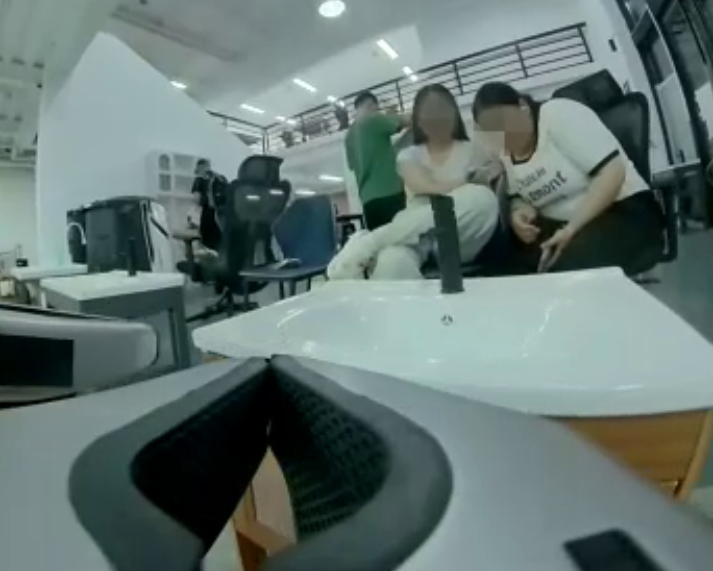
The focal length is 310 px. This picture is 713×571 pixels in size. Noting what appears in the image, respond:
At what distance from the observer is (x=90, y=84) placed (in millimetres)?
2090

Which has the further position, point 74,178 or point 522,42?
point 522,42

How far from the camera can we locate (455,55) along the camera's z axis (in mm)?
4709

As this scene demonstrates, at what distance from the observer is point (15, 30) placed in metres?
0.956

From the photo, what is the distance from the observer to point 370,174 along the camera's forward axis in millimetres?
1981

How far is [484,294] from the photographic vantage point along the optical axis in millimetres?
537

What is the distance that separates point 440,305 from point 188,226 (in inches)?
155.58

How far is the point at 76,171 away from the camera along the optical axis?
6.854ft

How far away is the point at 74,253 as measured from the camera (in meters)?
1.893

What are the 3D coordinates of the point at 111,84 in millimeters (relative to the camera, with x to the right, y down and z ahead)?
(-2748, -2206, 2346)

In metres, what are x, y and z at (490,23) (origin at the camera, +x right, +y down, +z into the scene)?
(2.675, -4.283, 4.294)

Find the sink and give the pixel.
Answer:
(486, 330)

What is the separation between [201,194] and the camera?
2878 millimetres

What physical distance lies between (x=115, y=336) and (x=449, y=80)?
6286 millimetres

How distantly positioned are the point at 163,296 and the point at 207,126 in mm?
4084

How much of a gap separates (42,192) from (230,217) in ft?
6.395

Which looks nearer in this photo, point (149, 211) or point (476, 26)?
point (149, 211)

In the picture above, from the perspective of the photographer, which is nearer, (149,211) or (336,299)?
(336,299)
